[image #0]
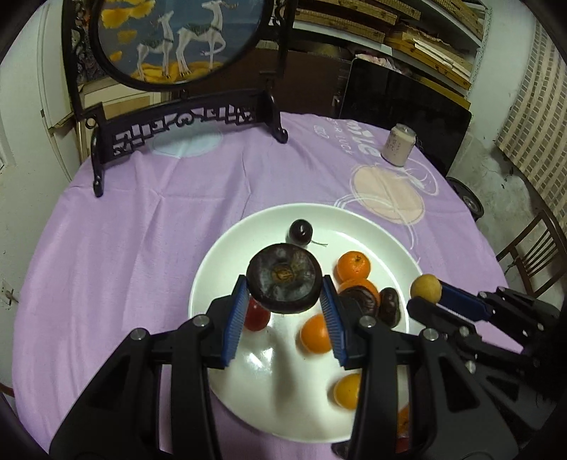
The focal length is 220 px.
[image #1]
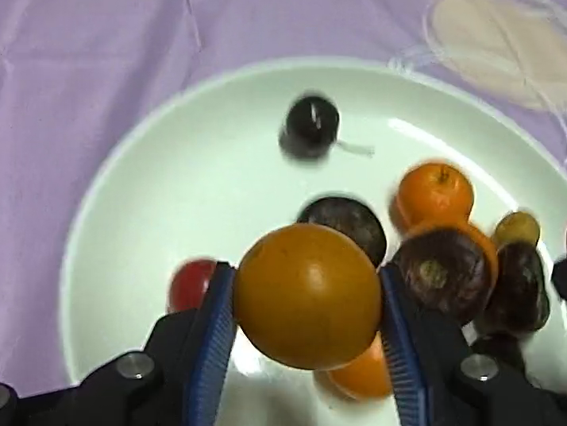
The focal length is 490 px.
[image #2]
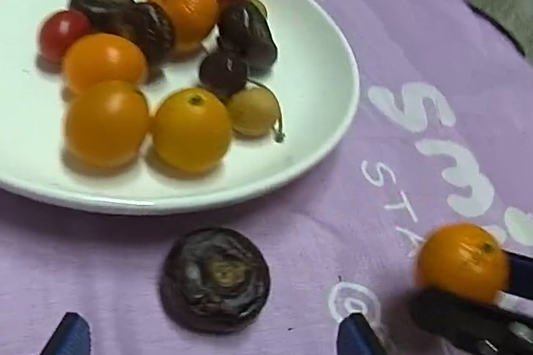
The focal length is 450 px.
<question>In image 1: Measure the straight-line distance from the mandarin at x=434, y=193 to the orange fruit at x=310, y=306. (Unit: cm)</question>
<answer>13.7 centimetres</answer>
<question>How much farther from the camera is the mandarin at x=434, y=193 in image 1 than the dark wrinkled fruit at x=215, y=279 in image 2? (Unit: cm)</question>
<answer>6.1 centimetres</answer>
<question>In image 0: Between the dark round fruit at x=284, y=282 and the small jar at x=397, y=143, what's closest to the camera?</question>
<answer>the dark round fruit</answer>
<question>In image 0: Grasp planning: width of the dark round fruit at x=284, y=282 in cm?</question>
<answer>3.9 centimetres</answer>
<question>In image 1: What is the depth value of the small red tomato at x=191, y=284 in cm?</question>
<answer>17.3 centimetres</answer>
